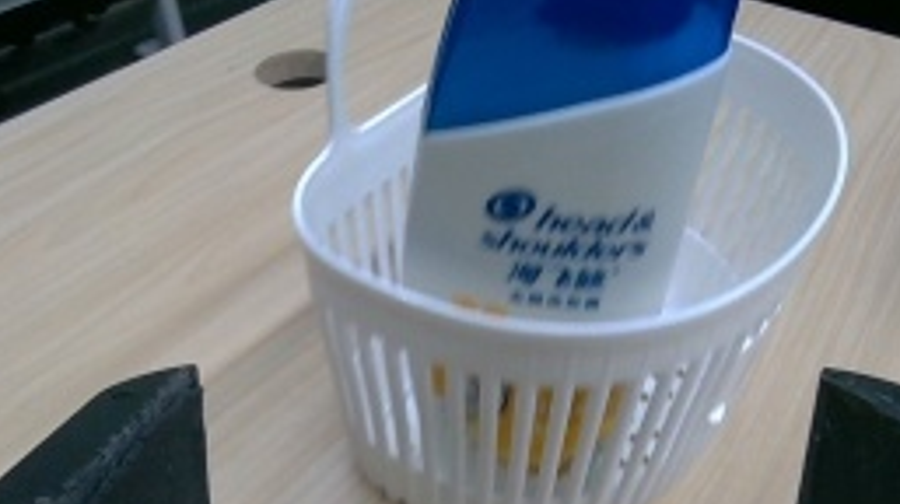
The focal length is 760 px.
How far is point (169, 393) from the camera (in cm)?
8.8
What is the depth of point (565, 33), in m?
0.122
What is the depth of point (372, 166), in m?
0.207
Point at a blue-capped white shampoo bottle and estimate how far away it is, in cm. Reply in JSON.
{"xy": [583, 131], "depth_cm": 13.2}
